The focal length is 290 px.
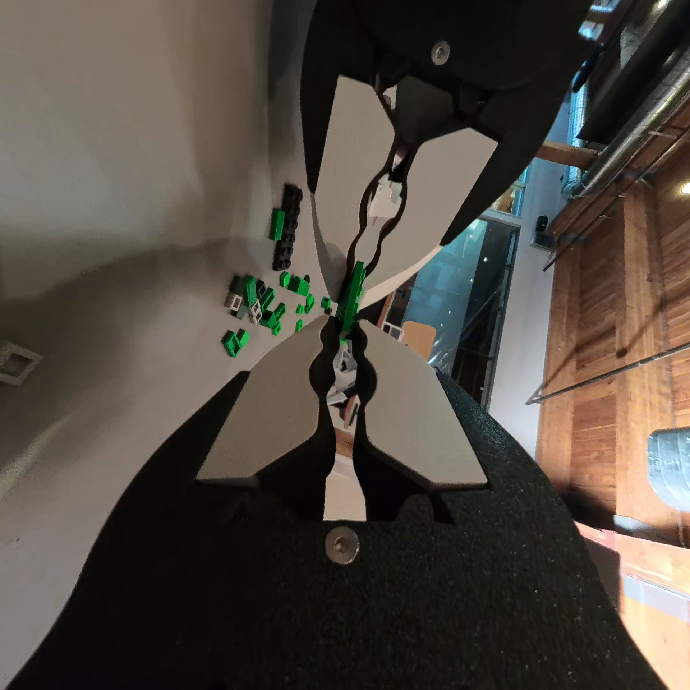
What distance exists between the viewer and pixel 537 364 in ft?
13.78

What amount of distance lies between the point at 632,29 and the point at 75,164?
7114 mm

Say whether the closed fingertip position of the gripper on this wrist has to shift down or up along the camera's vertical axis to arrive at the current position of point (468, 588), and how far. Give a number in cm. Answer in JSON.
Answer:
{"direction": "down", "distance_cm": 4.7}

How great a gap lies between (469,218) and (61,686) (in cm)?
15.4

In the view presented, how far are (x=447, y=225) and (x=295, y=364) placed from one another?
87mm

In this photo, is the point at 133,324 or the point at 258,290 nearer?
the point at 133,324

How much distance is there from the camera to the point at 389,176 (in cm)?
13.9

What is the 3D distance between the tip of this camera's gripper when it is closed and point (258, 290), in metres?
0.06

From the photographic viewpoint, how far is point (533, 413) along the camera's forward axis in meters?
3.93

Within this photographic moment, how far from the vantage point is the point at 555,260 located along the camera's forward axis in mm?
4863

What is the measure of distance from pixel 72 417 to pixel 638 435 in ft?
12.11

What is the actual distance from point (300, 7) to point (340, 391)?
1.497 ft

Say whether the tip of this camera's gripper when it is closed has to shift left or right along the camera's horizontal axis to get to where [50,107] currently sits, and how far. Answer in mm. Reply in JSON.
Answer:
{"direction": "left", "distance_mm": 61}

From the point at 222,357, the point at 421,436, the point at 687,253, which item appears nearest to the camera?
the point at 421,436

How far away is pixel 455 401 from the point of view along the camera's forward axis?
0.08 m

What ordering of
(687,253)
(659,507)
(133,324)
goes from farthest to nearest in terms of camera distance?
(687,253) → (659,507) → (133,324)

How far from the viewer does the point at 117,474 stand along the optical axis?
11.2cm

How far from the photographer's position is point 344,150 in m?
0.12

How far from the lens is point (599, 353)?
374.3 cm

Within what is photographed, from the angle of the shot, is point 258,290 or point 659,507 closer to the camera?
point 258,290

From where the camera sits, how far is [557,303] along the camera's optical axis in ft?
14.87

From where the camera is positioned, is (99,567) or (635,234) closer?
(99,567)

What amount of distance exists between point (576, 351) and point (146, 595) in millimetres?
5309

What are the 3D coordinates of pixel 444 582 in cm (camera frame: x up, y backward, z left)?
(-3.7, -4.5, -1.5)

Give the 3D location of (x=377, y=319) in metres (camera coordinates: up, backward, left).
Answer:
(0.184, -2.069, -0.232)

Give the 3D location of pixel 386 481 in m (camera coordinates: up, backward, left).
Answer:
(-0.032, -0.069, -0.010)

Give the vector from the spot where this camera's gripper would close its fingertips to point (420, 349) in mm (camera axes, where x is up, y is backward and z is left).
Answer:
(-38, -1854, -522)
